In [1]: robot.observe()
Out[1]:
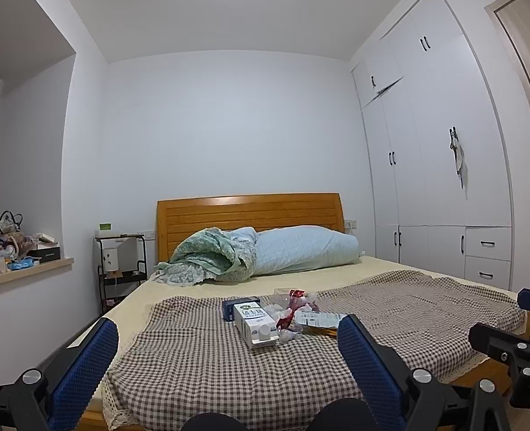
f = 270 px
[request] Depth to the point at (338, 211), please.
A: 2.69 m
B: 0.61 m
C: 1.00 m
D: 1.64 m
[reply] A
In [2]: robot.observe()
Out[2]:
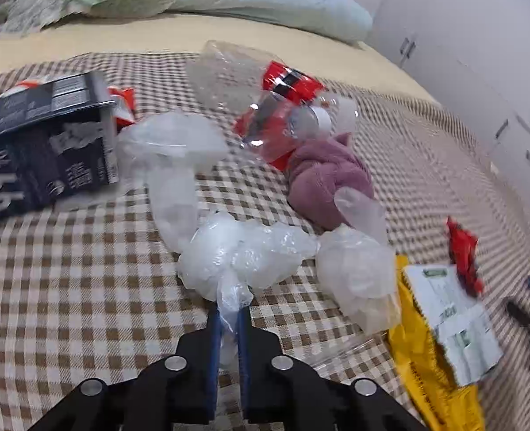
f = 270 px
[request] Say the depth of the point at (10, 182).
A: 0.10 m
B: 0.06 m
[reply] A
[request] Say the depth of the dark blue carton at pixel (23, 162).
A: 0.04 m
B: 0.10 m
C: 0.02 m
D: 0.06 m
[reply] B
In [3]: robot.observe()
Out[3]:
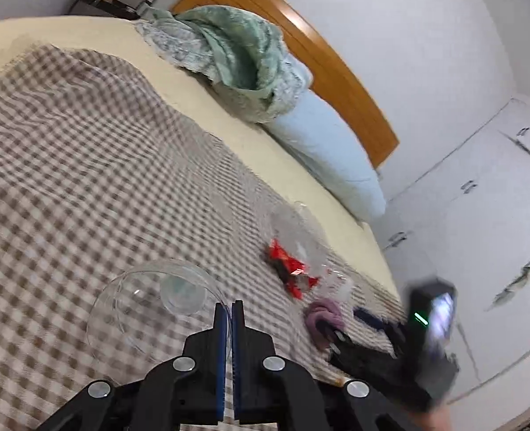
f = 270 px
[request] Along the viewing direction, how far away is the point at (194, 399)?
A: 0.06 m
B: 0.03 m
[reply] A
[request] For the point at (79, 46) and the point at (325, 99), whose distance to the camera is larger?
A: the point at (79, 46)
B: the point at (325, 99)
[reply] B
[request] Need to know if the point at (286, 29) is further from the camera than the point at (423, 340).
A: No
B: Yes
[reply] B
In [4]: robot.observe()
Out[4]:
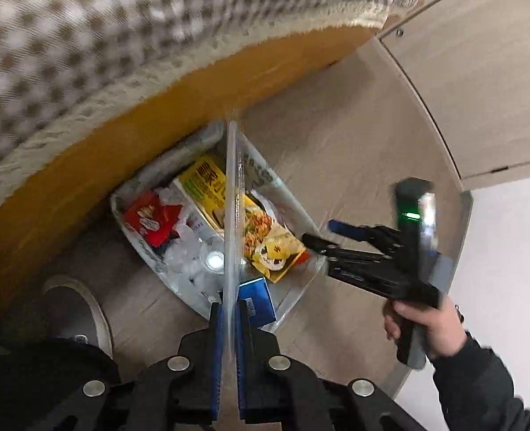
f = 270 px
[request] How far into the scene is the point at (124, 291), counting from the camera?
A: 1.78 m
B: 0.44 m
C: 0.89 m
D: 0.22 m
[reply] B
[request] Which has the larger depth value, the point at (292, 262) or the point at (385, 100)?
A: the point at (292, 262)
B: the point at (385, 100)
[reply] B
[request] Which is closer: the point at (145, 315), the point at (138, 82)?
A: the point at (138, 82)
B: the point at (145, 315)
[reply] A
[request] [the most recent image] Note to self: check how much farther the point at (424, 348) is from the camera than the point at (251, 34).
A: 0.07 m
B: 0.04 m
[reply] A
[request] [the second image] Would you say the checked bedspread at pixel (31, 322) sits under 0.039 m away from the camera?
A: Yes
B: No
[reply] B
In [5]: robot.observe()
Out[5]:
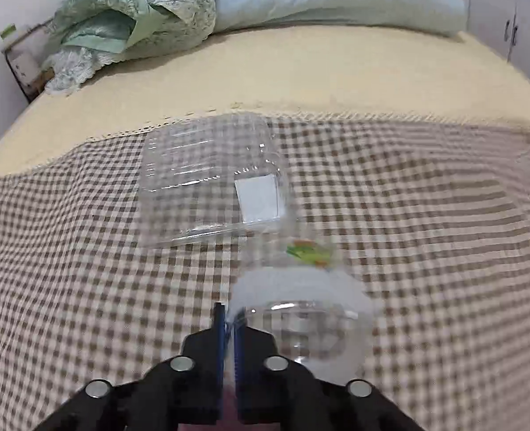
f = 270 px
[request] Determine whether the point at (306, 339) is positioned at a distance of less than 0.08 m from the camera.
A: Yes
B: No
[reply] B
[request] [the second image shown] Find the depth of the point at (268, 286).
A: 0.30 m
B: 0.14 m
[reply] B
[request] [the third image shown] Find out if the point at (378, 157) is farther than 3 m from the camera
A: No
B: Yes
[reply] A
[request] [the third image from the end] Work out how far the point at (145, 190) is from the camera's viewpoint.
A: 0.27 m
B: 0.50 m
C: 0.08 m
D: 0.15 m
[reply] A
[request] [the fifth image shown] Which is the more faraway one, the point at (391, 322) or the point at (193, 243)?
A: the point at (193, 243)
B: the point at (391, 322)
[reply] A
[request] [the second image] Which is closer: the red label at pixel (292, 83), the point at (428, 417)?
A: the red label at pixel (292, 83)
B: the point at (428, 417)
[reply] B
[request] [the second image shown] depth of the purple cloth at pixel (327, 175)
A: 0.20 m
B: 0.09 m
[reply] A
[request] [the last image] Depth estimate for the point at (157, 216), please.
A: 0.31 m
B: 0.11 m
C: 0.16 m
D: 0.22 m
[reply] D
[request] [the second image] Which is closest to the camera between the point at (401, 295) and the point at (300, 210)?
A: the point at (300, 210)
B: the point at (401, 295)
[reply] B
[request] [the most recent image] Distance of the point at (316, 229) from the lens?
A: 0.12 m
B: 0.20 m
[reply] B
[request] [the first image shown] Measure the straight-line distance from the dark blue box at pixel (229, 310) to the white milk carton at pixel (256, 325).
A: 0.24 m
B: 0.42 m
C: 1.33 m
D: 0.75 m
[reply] A
